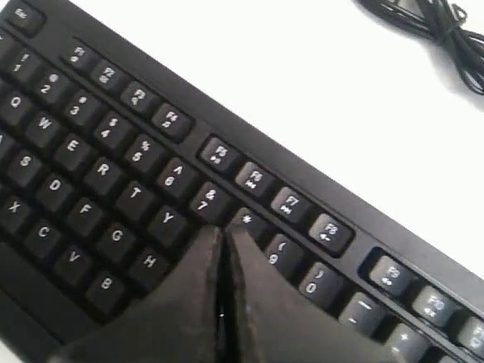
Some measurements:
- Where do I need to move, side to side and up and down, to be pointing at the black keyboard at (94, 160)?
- Left by 5.8 cm / up by 0.8 cm.
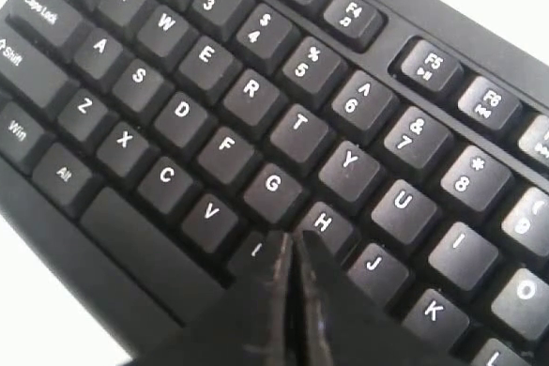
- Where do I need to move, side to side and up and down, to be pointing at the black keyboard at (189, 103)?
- Left by 3.2 cm / up by 3.9 cm.
